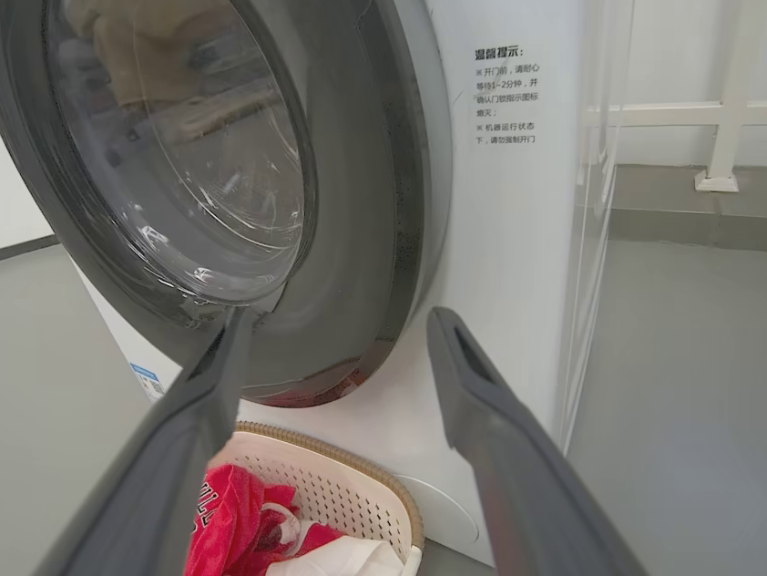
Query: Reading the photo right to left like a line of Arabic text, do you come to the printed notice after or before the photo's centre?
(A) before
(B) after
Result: A
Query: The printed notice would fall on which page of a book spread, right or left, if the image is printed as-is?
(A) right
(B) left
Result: A
